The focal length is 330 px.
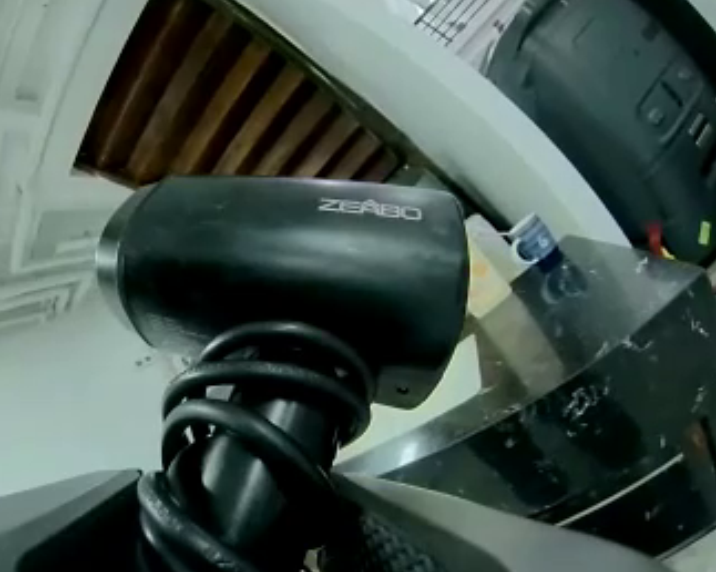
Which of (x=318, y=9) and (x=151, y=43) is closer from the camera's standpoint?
(x=318, y=9)

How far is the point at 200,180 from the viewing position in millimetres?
110

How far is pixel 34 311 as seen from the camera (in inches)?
71.64

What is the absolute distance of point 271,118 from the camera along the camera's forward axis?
2.04 meters

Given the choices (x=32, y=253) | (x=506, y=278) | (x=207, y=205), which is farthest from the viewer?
(x=32, y=253)

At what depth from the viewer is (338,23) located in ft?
3.66

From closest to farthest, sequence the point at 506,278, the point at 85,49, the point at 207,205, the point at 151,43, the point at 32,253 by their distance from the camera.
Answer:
the point at 207,205 → the point at 506,278 → the point at 85,49 → the point at 151,43 → the point at 32,253

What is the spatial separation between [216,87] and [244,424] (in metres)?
2.29

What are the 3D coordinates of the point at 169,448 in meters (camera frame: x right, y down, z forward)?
(-0.055, 0.052, 0.085)

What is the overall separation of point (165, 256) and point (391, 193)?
0.08 meters

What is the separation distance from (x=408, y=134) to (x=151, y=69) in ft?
6.16

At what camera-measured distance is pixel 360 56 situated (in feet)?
4.60

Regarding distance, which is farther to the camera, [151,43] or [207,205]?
[151,43]

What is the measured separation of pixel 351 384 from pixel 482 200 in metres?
2.44

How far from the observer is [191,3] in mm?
1330

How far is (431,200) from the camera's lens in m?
0.12

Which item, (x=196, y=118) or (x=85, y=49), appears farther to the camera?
(x=196, y=118)

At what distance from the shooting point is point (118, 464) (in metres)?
1.83

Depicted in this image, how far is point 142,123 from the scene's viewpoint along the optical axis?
1.65 meters

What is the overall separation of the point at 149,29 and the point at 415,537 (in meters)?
2.15

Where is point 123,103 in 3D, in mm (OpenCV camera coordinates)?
(-1224, -1092, 1447)

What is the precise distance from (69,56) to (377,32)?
4.300 ft

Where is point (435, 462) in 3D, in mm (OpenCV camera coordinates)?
(109, 217, 411)
